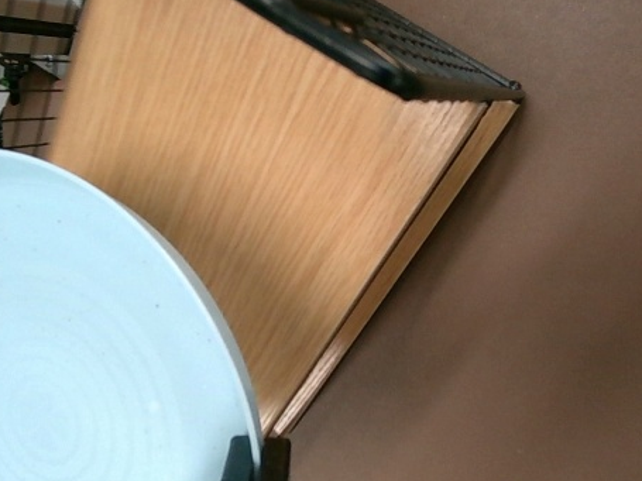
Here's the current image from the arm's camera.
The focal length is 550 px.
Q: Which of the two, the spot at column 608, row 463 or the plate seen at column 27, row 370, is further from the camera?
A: The spot at column 608, row 463
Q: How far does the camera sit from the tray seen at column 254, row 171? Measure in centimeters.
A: 20.6 centimeters
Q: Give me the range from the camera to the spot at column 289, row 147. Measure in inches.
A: 7.8 inches
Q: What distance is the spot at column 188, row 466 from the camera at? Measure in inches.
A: 6.5 inches
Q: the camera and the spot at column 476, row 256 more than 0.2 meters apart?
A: Yes
